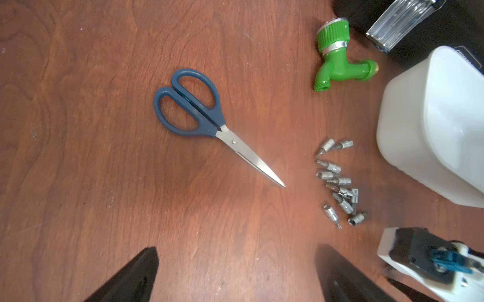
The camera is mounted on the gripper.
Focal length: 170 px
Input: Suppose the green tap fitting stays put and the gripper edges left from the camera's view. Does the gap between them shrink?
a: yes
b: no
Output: b
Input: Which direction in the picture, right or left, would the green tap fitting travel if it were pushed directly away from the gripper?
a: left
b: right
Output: b
